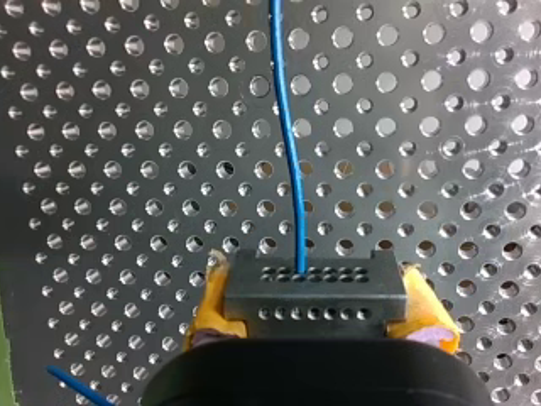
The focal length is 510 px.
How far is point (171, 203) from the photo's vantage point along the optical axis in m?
0.270

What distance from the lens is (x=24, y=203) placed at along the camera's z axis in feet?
0.946

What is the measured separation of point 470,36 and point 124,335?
0.240m

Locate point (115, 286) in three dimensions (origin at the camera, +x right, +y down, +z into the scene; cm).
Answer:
(-8.6, 4.7, 29.0)

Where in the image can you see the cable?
[289, 127]

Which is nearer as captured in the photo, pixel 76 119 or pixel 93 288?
pixel 76 119

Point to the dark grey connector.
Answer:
(313,285)

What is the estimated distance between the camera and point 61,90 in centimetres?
26.7

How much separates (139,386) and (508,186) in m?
0.233

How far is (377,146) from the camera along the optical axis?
0.240m

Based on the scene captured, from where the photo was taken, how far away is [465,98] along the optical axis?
8.91 inches

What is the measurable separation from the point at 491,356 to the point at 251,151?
0.162 metres

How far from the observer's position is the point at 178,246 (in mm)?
276

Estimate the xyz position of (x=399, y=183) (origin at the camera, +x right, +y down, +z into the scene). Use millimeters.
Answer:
(62, -9, 242)

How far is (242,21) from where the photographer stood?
0.784 ft

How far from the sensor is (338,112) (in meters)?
0.240

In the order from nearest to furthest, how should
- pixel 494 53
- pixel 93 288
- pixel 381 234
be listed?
pixel 494 53, pixel 381 234, pixel 93 288

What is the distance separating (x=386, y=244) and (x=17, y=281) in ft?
0.689

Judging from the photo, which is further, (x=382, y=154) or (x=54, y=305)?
(x=54, y=305)
